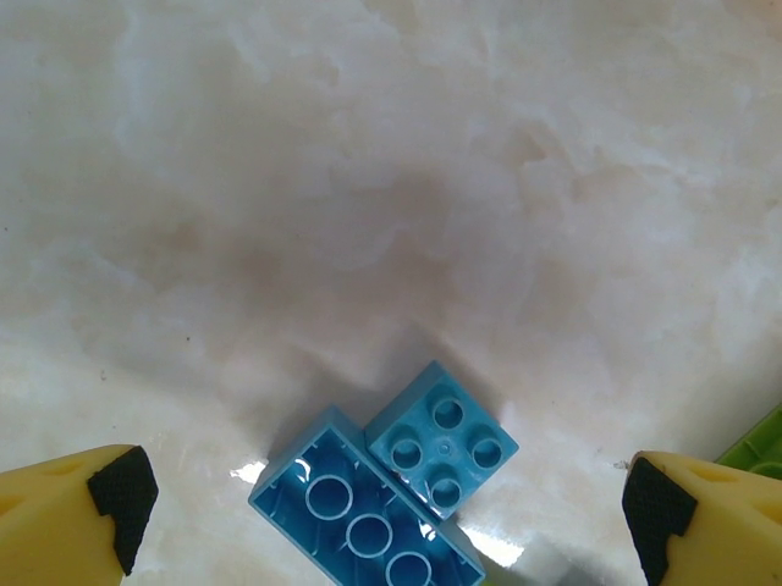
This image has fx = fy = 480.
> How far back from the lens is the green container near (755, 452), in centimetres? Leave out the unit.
15.8
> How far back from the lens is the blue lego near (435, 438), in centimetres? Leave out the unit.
13.7
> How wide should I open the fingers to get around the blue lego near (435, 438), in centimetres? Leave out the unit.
3.4
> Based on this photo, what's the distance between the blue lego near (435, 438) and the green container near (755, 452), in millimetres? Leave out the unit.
111
